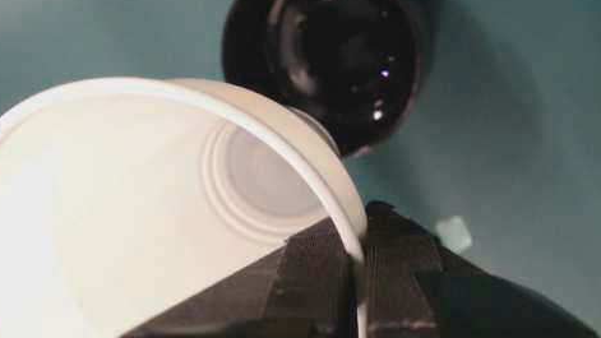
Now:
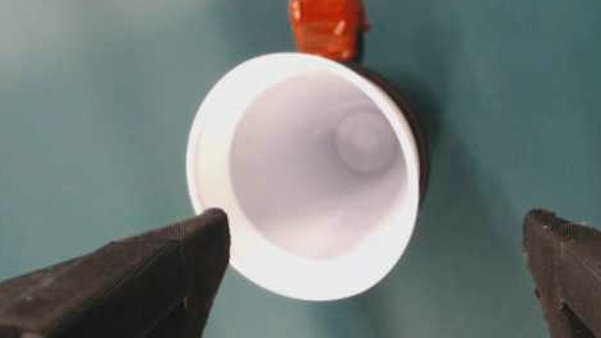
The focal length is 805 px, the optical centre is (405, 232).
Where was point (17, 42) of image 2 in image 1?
out of view
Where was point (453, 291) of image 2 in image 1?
[481, 159]
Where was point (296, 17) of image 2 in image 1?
out of view
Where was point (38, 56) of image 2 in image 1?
out of view
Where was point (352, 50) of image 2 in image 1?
out of view
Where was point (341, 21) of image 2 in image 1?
out of view
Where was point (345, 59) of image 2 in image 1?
out of view
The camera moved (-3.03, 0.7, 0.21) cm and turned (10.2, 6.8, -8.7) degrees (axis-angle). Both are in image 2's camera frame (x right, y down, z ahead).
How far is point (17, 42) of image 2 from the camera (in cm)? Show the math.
Match in image 1: out of view, so can't triangulate
Depth by eye ~ 34.9 cm
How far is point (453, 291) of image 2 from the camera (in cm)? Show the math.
Match in image 1: (481, 159)
Lens distortion: small
Corrected for the turn = (481, 159) rotated by (-10.2, -6.8, 8.7) degrees = (385, 307)
Parallax in x = 385 - 453 = -68 px
Pixels from centre = 385 - 405 = -20 px
Depth = (focal length * move right - pixels from centre * move ahead) / parallax = (805 * (-3.03) - (-20) * 0.21) / (-68) = (-2439.15 - (-4.2)) / (-68) = -2434.95 / (-68) = 35.8 cm
